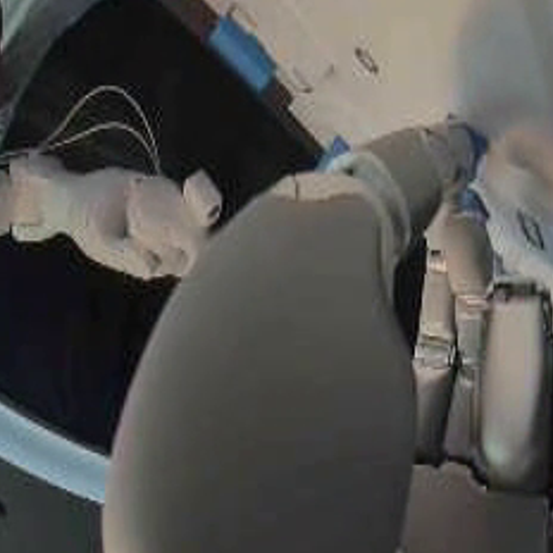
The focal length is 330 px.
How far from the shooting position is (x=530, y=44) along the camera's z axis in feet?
0.180

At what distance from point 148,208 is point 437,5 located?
1.366 feet

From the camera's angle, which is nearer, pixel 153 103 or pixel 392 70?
pixel 392 70

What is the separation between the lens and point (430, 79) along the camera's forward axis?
0.103 metres

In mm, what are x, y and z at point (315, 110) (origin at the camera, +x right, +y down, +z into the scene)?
(32, -123, 284)

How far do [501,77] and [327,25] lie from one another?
0.308 ft

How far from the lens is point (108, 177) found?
1.502 ft

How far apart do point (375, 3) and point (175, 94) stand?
2.020ft

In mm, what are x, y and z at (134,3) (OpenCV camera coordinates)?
(-325, -436, 562)

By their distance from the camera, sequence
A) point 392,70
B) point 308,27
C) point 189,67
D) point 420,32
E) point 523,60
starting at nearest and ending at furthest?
1. point 523,60
2. point 420,32
3. point 392,70
4. point 308,27
5. point 189,67

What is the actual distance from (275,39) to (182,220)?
290 millimetres

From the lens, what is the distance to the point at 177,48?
1.891 ft

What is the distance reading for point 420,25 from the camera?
0.084 meters

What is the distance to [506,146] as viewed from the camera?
0.302 ft

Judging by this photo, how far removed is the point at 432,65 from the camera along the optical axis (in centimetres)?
9.5

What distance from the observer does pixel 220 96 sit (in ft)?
2.023

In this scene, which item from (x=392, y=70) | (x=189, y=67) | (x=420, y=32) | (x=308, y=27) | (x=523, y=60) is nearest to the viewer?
(x=523, y=60)

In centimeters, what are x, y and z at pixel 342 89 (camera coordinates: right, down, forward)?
(3.9, -10.0, 19.7)

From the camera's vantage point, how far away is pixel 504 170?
0.106 m

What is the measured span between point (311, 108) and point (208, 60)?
0.398m

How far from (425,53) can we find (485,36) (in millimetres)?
30

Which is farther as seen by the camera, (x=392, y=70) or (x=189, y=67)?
(x=189, y=67)
